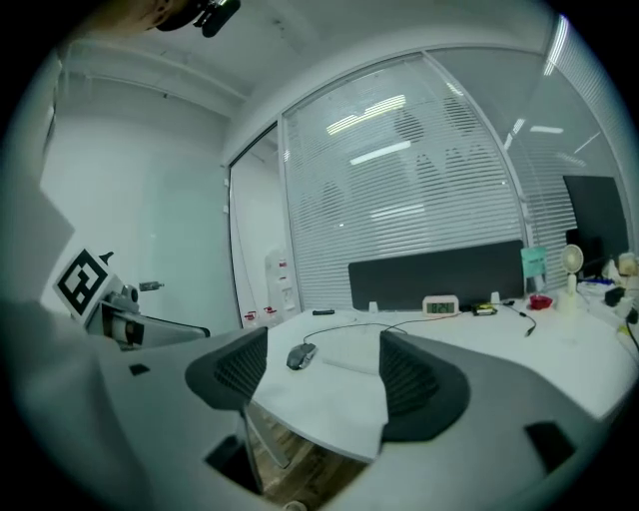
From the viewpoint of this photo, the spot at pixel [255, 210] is 212.6 centimetres away.
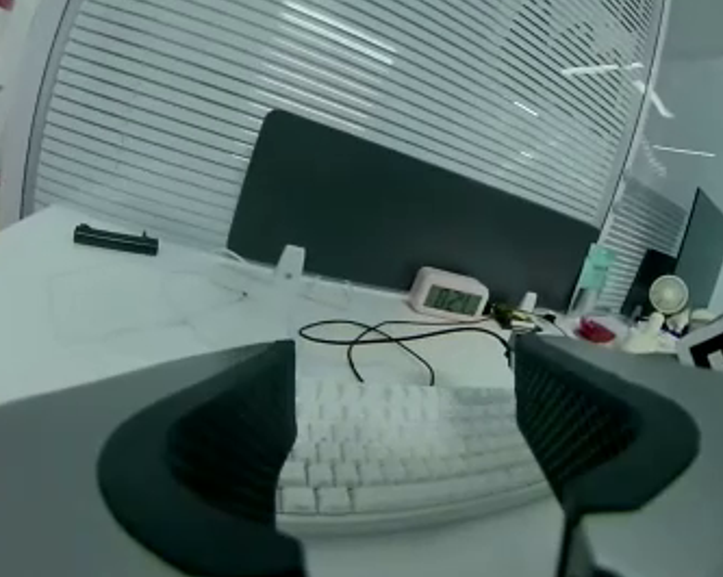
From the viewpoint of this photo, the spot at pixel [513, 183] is 62.7 centimetres away.
